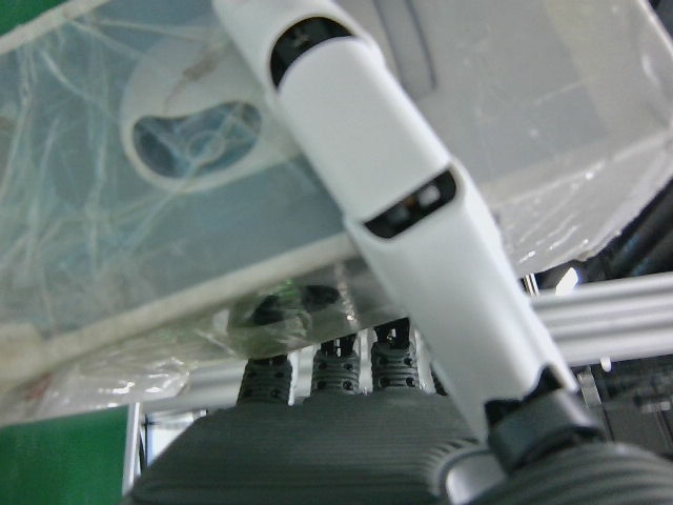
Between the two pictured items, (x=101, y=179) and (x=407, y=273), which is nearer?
(x=407, y=273)

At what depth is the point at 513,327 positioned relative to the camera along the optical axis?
0.235ft

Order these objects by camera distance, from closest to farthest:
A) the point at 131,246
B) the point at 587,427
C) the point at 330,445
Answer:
the point at 587,427 → the point at 330,445 → the point at 131,246

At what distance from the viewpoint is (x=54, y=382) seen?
121 millimetres

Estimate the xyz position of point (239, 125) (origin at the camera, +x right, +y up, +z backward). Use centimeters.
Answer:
(-2.1, 2.8, -10.5)

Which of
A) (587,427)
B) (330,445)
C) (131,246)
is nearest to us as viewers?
(587,427)

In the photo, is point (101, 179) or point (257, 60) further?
point (101, 179)

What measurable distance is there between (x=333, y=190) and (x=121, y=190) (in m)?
0.06

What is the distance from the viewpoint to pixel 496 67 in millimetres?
93

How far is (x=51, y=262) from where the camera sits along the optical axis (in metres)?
0.11

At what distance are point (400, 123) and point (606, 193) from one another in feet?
0.17

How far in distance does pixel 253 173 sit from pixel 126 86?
0.04 m

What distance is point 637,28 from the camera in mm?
90

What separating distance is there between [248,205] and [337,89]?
0.03 meters

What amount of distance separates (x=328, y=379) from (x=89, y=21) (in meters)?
0.12

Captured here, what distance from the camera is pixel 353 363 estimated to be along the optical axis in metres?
0.17

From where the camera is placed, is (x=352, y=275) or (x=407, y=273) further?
(x=352, y=275)

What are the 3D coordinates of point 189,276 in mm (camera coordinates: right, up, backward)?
(-31, -4, -102)

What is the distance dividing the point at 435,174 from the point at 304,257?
3.4cm

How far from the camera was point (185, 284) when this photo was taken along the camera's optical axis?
10.2 centimetres

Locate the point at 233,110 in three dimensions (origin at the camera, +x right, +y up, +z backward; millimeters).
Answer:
(-22, 31, -106)

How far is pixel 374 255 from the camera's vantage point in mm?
78

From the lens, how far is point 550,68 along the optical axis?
9.1cm
